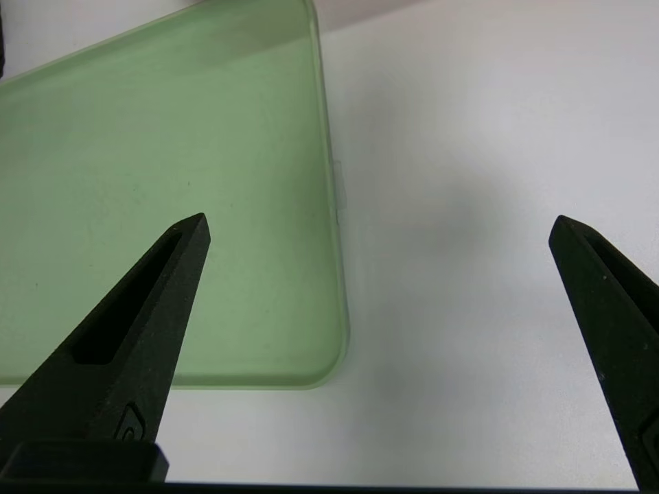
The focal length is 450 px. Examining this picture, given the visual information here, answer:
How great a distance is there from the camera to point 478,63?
0.832ft

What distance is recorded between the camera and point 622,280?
90 mm

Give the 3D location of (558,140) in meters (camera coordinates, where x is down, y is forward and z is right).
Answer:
(-0.058, 0.237, 0.123)

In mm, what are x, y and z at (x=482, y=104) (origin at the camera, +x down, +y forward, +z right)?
(-81, 252, 87)

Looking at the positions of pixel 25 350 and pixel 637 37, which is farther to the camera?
pixel 25 350

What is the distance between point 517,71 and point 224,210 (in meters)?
0.206

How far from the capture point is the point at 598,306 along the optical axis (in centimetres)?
9.2

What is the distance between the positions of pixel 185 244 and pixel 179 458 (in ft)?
0.940

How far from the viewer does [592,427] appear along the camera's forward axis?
0.744ft

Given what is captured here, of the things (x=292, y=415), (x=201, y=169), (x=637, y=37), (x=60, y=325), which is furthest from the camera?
(x=60, y=325)

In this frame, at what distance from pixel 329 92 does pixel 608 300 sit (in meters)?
0.236

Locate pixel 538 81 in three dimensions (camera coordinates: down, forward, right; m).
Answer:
(-0.091, 0.241, 0.115)

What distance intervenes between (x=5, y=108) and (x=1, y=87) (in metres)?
0.019

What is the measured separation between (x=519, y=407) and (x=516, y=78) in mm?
182

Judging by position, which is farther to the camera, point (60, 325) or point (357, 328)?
point (60, 325)

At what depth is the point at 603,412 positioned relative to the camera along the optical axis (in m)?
0.225

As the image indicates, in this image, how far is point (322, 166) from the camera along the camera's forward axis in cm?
28.8

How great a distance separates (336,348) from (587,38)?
225 millimetres

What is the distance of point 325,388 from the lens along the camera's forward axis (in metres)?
0.285

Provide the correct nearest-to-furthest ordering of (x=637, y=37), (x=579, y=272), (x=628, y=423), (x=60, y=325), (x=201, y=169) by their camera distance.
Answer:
(x=628, y=423), (x=579, y=272), (x=637, y=37), (x=201, y=169), (x=60, y=325)

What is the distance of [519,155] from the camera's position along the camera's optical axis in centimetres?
24.4

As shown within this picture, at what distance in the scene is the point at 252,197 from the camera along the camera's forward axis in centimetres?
30.7

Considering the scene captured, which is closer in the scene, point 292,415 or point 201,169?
point 292,415
